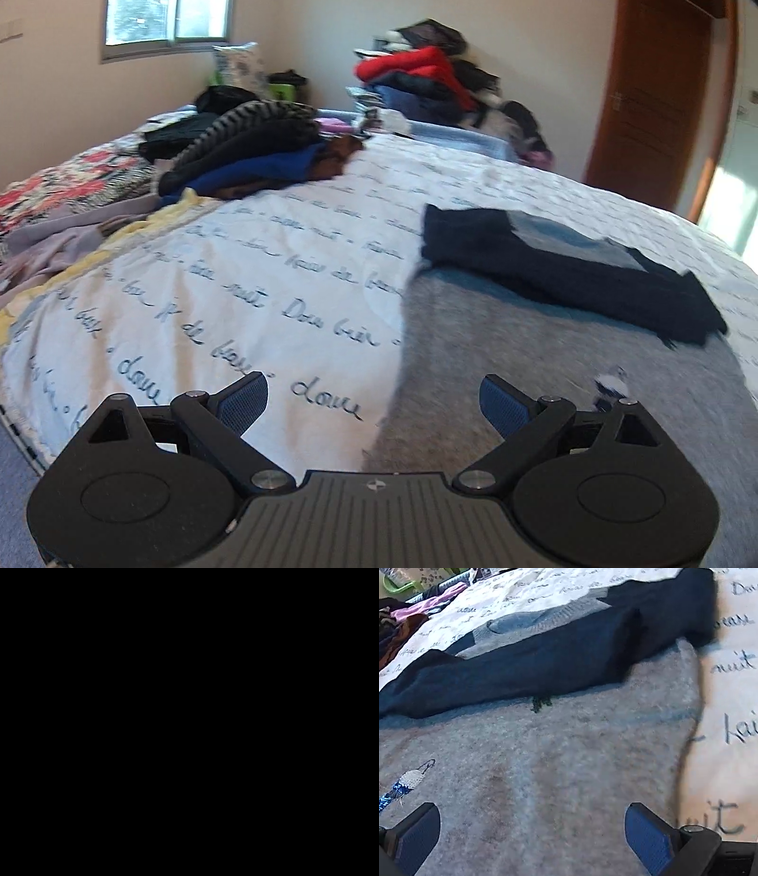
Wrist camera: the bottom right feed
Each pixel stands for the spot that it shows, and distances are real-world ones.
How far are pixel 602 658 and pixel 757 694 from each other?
0.126 meters

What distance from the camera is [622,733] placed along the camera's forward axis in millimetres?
234

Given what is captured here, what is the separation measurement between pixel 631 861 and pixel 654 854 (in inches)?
2.37

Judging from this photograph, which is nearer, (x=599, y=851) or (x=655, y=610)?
(x=599, y=851)

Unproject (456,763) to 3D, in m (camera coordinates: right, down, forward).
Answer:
(-0.090, 0.034, 0.290)

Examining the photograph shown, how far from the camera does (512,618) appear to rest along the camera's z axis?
49.4 cm

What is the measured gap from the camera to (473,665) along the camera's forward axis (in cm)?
42.4

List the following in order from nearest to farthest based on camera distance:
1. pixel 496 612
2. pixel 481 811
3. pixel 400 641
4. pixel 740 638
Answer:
1. pixel 481 811
2. pixel 740 638
3. pixel 496 612
4. pixel 400 641

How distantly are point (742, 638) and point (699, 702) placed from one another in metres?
0.087

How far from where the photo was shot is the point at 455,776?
275 millimetres

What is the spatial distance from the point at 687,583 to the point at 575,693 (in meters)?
0.168

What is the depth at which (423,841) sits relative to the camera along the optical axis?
107 millimetres

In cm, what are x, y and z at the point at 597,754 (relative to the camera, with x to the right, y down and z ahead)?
(1.8, 2.0, 22.8)

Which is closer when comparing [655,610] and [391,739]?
[655,610]

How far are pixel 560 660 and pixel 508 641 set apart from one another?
0.512 feet

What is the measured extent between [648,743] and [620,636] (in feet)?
0.379

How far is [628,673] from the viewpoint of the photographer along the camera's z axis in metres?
0.291

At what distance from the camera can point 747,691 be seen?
22.1 cm

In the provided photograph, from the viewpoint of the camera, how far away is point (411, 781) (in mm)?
301

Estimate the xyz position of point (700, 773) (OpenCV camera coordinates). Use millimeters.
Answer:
(71, 27, 188)

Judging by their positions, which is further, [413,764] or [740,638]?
[413,764]

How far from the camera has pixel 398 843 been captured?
90 millimetres

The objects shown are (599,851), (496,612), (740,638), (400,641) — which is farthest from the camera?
(400,641)
